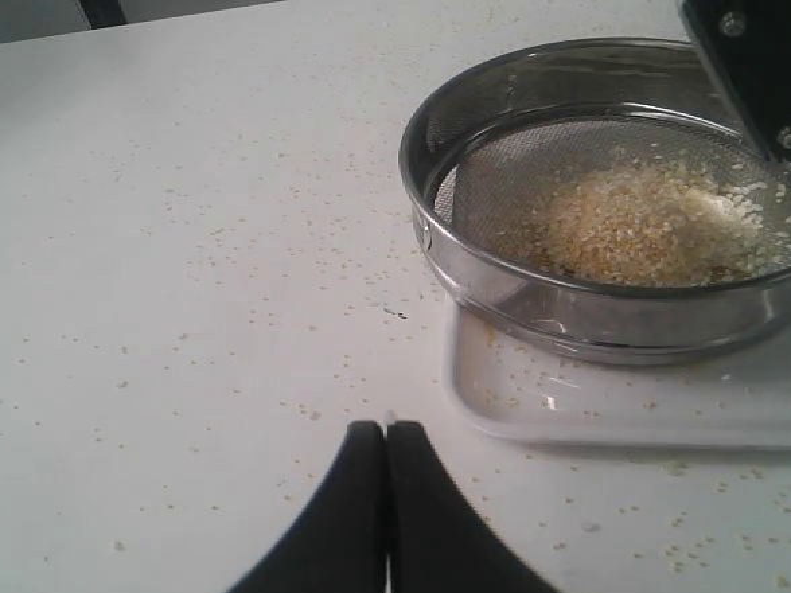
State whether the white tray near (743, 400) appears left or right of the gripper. right
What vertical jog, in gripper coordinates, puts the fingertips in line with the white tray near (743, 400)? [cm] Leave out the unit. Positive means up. -6.0
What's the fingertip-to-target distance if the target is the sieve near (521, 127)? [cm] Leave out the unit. 31.2
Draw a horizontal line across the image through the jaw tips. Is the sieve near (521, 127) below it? no
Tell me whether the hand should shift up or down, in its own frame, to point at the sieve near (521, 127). up
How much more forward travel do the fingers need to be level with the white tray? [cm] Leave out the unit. 13.1
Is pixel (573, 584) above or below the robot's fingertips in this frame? below
